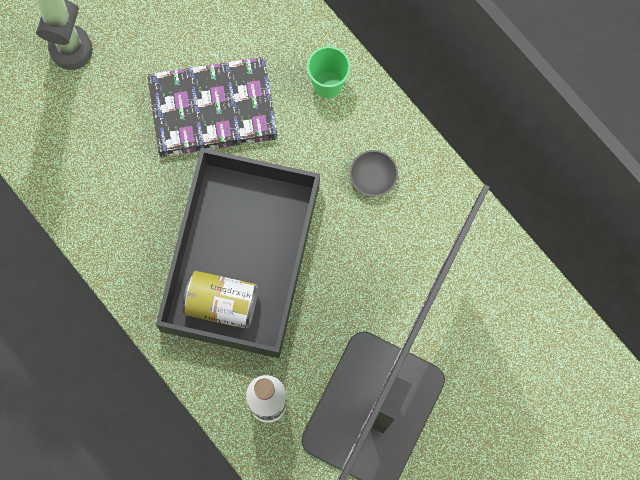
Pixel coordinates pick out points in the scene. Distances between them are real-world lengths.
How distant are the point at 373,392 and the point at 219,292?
29.8cm

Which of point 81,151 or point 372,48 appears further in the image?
point 372,48

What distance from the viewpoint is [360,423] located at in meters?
2.072

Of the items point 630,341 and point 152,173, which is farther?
point 630,341

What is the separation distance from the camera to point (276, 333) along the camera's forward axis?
2110 mm

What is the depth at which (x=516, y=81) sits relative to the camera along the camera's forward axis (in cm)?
215.9

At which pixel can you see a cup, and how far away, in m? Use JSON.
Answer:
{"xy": [328, 71], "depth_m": 2.209}

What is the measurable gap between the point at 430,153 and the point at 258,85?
1.028 feet

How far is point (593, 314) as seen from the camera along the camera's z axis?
2.127 meters

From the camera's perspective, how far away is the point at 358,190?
7.032 ft

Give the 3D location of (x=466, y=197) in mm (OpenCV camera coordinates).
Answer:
(247, -72, 2168)

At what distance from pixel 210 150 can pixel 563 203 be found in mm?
685

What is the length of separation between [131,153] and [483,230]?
1.994 feet

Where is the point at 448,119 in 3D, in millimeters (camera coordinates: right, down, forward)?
(260, -244, 2606)

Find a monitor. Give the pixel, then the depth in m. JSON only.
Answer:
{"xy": [363, 388], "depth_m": 2.085}

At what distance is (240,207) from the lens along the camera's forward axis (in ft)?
7.074

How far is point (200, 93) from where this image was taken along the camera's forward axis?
216.7 centimetres

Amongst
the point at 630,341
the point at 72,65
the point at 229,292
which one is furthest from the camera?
the point at 630,341

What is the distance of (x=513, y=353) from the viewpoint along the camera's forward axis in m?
2.111
